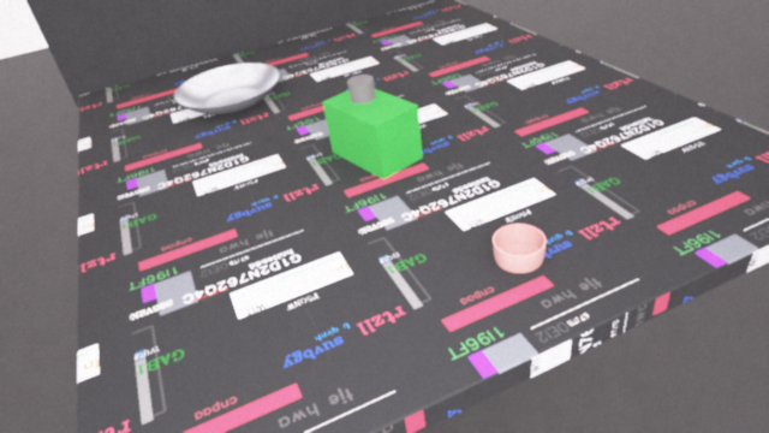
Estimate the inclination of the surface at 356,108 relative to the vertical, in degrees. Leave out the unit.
86
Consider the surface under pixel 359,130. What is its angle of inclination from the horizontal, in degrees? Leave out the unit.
90
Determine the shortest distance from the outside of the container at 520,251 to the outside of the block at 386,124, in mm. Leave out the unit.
196
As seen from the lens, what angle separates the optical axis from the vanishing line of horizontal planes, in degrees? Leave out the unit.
36
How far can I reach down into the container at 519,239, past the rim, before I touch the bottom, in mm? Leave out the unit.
20
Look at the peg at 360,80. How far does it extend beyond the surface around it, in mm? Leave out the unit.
26
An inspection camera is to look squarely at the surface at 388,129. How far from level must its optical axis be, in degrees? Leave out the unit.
0
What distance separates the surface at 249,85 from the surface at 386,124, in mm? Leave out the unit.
429
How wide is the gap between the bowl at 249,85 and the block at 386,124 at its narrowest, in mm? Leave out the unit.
196
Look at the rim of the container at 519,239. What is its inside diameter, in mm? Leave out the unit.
48
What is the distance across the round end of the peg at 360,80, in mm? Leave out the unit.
34
